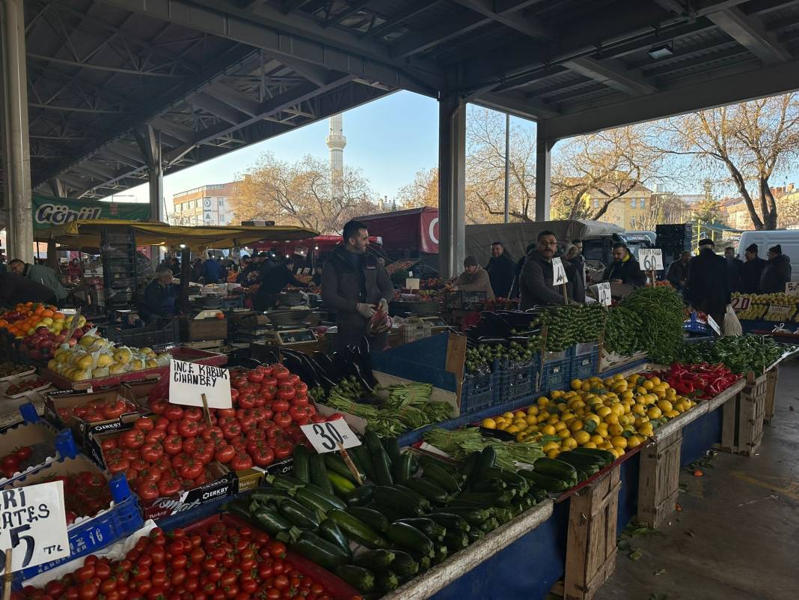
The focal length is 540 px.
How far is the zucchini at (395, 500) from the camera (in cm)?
243.2
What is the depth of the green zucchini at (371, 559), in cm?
199.6
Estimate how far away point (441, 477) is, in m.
2.71
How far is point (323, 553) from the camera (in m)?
2.04
